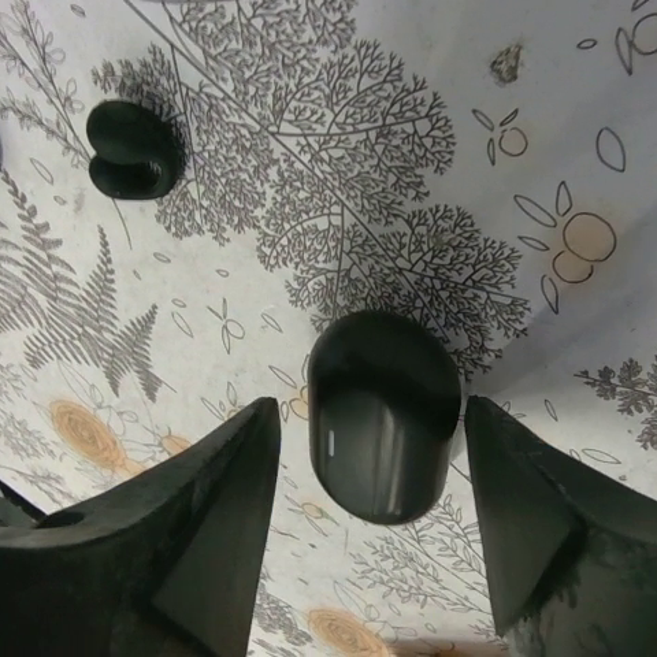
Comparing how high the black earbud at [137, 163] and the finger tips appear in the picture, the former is higher.
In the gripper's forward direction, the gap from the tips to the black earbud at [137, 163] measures 47 mm.
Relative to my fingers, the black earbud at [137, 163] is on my left.
